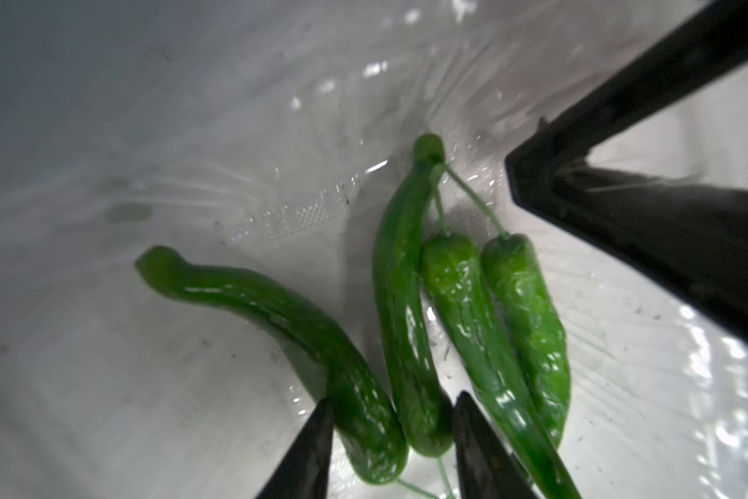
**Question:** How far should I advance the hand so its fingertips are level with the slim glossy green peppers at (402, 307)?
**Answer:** 0.3 inches

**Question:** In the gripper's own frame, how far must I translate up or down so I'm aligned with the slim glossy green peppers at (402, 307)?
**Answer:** Up 1.3 inches

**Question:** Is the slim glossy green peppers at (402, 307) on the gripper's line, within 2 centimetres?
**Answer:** No

